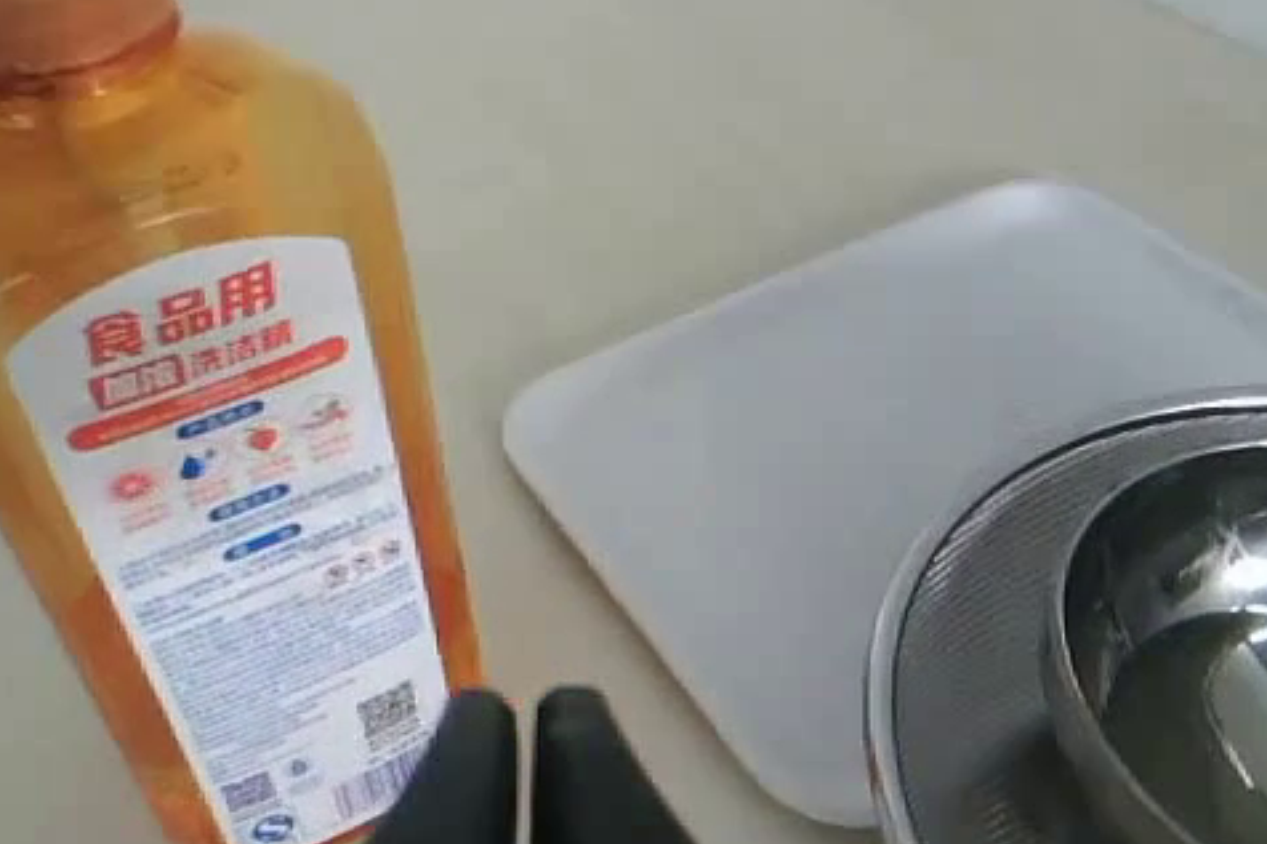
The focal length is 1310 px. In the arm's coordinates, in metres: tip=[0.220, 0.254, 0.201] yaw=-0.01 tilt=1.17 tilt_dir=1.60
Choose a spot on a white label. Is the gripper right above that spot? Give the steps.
White label: pixel (240, 515)
Where the gripper would land: below the picture
Offset right in the picture ≈ -0.065 m
Offset up in the picture ≈ 0.113 m
Picture right, in the arm's axes = (cos(yaw), sin(yaw)) = (cos(-0.01), sin(-0.01)) = (1.000, -0.010)
Picture up, in the arm's axes = (-sin(yaw), cos(yaw)) = (0.010, 1.000)
Move = offset right · picture right + offset up · picture up = -0.065 · (1.000, -0.010) + 0.113 · (0.010, 1.000) = (-0.064, 0.114) m
Target = tip + move = (0.220, 0.254) + (-0.064, 0.114) = (0.156, 0.368) m
Length of the move = √((-0.064)² + 0.114²) = 0.131 m
Lined up (within 0.02 m)? 0.131 ≥ 0.02, so no
